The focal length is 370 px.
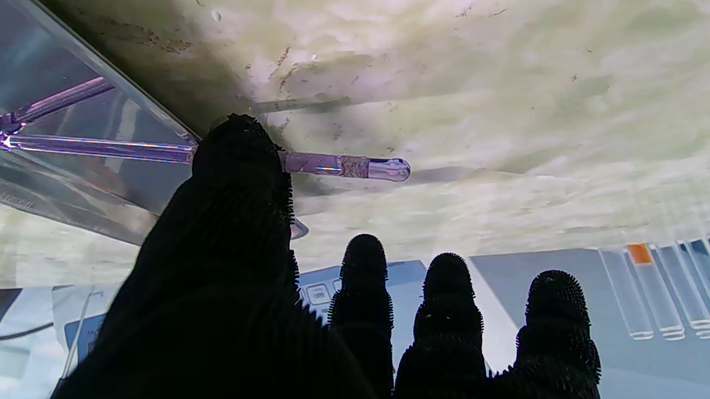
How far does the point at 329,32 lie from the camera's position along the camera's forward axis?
10.6 centimetres

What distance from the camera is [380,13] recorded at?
0.330 ft

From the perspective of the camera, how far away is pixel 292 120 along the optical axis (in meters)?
0.148

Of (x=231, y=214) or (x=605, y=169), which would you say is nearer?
(x=231, y=214)

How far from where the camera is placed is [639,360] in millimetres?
449

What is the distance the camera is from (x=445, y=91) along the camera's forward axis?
13.4cm

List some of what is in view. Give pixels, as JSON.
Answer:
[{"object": "glass rod", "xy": [342, 166]}]

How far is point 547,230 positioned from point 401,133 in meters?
0.222

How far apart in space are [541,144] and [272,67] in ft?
0.417

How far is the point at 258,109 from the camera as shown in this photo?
140 mm

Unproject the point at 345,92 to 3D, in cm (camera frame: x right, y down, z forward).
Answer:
(-0.3, -3.9, 13.2)

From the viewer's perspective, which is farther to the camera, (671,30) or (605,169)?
(605,169)

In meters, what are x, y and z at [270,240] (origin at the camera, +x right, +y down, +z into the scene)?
(-0.017, 0.008, 0.075)

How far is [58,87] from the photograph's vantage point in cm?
11.6

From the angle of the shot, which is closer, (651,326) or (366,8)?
(366,8)

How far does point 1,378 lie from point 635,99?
846mm

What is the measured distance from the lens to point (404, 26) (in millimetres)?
105

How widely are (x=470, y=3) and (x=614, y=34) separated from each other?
1.97 inches
